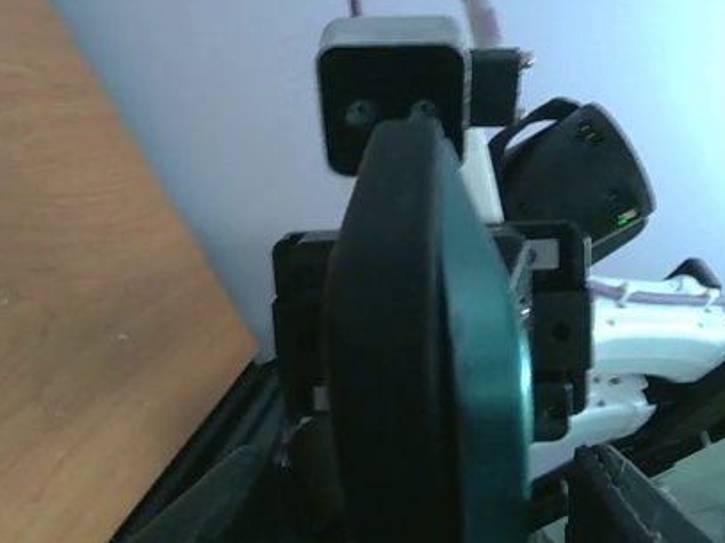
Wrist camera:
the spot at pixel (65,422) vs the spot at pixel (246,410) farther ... spot at pixel (246,410)
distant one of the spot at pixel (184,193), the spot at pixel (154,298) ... spot at pixel (184,193)
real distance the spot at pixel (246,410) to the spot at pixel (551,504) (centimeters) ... 33.1
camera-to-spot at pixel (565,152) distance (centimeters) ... 28.4
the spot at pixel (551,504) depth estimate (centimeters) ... 72.9
